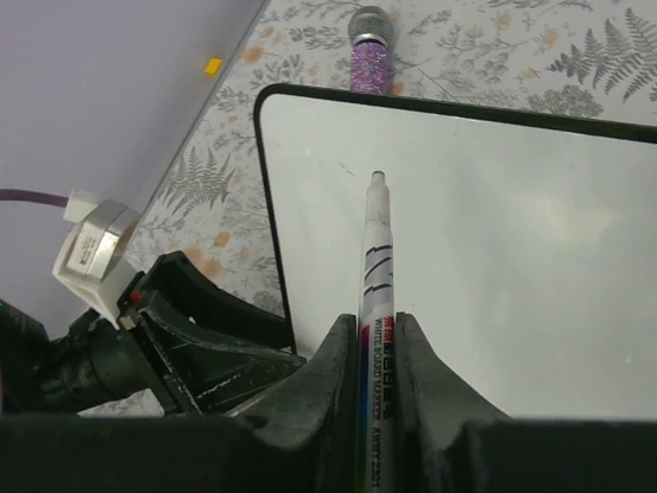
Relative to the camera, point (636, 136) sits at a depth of 7 in.
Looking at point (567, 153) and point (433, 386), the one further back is point (567, 153).
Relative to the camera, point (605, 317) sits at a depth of 9 in.
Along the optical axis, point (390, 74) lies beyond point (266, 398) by 19 in.
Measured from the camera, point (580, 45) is 18 in away.
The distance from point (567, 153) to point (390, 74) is 16 in.
